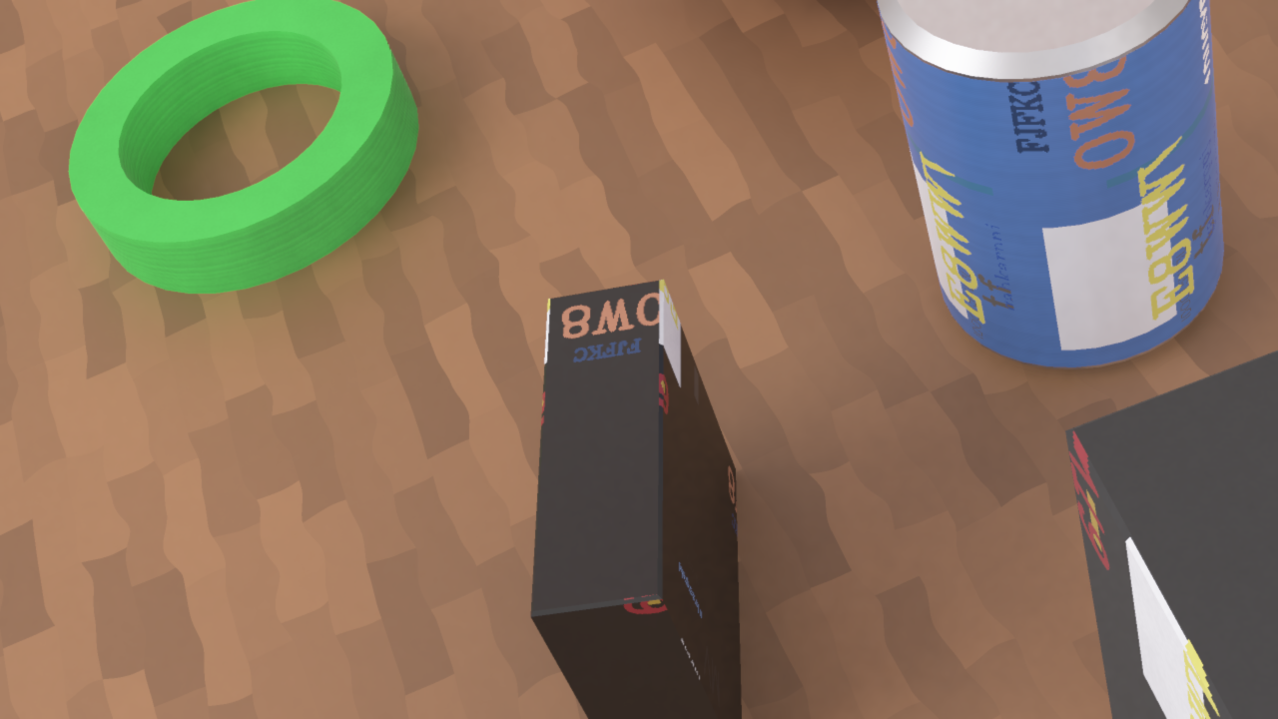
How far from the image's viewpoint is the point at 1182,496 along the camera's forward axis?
0.238m

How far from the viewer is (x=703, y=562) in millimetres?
453

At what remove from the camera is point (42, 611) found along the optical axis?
549 mm

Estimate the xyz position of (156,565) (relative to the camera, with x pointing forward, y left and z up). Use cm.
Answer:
(54.9, 13.4, -5.7)

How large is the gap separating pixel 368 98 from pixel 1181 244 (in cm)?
26.0

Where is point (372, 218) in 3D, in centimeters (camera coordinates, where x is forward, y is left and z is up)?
(61.6, 8.3, 4.4)

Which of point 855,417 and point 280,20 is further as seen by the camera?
point 280,20

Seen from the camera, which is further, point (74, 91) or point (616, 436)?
point (74, 91)

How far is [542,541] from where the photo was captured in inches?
16.54

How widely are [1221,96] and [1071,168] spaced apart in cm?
12.9

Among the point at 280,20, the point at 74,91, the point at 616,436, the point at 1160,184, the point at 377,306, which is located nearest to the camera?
the point at 616,436

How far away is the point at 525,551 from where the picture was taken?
1.701 ft

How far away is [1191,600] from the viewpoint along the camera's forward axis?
22.9 cm

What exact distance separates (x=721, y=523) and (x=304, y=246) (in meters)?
0.188

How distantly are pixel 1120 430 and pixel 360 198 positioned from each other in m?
0.395

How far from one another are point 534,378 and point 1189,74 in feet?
0.661

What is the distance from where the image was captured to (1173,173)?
0.461m

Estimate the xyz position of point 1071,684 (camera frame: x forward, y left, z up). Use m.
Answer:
(0.453, -0.099, -0.074)

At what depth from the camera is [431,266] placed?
596 millimetres

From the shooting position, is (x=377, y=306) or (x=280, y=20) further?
(x=280, y=20)

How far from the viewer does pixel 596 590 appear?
1.340 ft

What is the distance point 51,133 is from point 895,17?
13.94 inches

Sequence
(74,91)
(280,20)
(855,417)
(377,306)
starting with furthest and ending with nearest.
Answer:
(74,91), (280,20), (377,306), (855,417)
